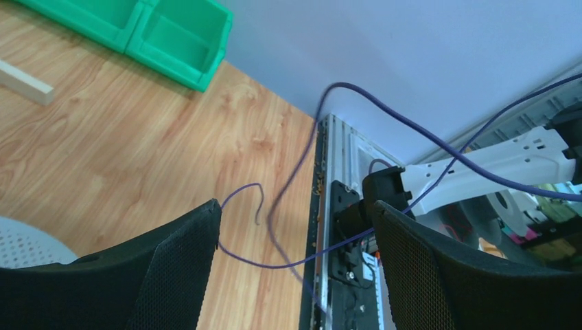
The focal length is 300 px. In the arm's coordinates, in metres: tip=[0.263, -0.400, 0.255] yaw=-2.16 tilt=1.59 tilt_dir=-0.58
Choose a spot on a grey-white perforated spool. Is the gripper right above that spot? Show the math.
Grey-white perforated spool: at (31, 249)
Going straight down, the gripper lands at: (165, 314)
Error right in the image ≈ -0.122 m
Error up in the image ≈ 0.011 m
Image right, in the arm's axes = (cos(yaw), sin(yaw)) = (cos(-2.16), sin(-2.16)) = (-0.556, -0.831)
Image up, in the arm's axes = (-sin(yaw), cos(yaw)) = (0.831, -0.556)
Move = error right * image right + error up * image up = -0.122 * (-0.556, -0.831) + 0.011 * (0.831, -0.556) = (0.077, 0.095) m
Goal = tip + move = (0.263, -0.400) + (0.077, 0.095) = (0.340, -0.305) m
Length of the move = sqrt(0.077^2 + 0.095^2) = 0.122 m
Lined up (within 0.02 m)? 0.122 >= 0.02, so no
